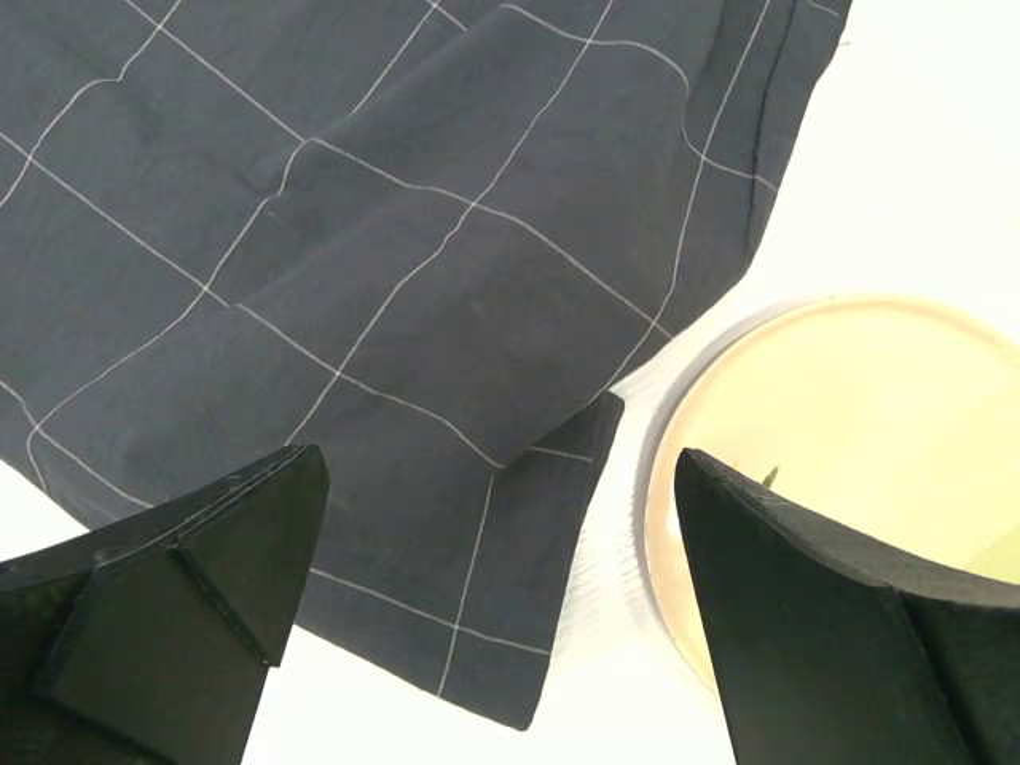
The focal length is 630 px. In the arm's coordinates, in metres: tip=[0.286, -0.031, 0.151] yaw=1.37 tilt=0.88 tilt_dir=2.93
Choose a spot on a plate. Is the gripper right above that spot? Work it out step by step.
Plate: at (877, 402)
Spot straight below the gripper: (509, 421)
Gap right in the image ≈ 0.172 m
Gap up in the image ≈ 0.008 m
Image right, in the arm's axes = (cos(yaw), sin(yaw)) = (cos(1.37), sin(1.37)) = (0.199, 0.980)
Image up, in the arm's axes = (-sin(yaw), cos(yaw)) = (-0.980, 0.199)
Move = gap right × image right + gap up × image up = 0.172 × (0.199, 0.980) + 0.008 × (-0.980, 0.199) = (0.026, 0.170) m
New position = tip + move = (0.286, -0.031) + (0.026, 0.170) = (0.312, 0.139) m
Distance to move = √(0.026² + 0.170²) = 0.172 m
Lined up (within 0.02 m)? 0.172 ≥ 0.02, so no
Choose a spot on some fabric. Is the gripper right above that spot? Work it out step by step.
Fabric: at (384, 231)
Spot straight below the gripper: (509, 421)
Gap right in the image ≈ -0.056 m
Gap up in the image ≈ 0.086 m
Image right, in the arm's axes = (cos(yaw), sin(yaw)) = (cos(1.37), sin(1.37)) = (0.199, 0.980)
Image up, in the arm's axes = (-sin(yaw), cos(yaw)) = (-0.980, 0.199)
Move = gap right × image right + gap up × image up = -0.056 × (0.199, 0.980) + 0.086 × (-0.980, 0.199) = (-0.095, -0.038) m
New position = tip + move = (0.286, -0.031) + (-0.095, -0.038) = (0.191, -0.069) m
Distance to move = √((-0.095)² + (-0.038)²) = 0.102 m
Lined up (within 0.02 m)? 0.102 ≥ 0.02, so no
